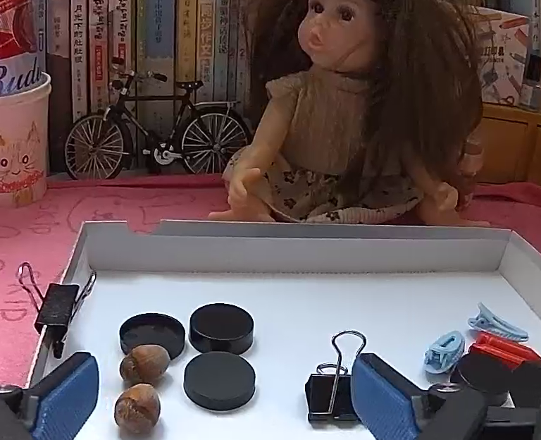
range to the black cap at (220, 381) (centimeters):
23
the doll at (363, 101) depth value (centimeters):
39
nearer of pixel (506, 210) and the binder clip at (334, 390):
binder clip at (334, 390)
